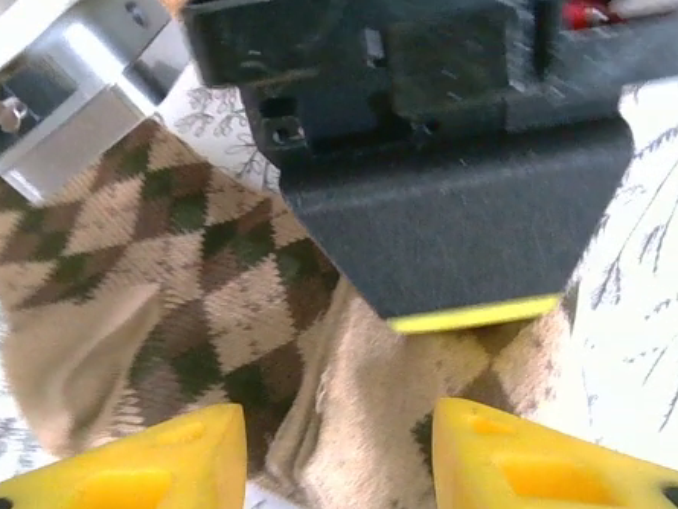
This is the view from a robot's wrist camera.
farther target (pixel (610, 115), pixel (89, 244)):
Pixel (89, 244)
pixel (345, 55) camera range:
67 millimetres
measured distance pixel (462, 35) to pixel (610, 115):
45 millimetres
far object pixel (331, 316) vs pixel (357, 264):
Pixel (331, 316)
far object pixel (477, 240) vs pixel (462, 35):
Pixel (477, 240)
